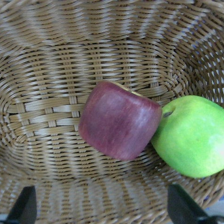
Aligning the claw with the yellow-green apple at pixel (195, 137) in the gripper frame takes 4 inches right and 1 inch up.
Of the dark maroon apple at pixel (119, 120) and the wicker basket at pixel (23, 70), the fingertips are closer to the dark maroon apple.
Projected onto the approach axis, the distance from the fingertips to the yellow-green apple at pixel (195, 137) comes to 2 inches.
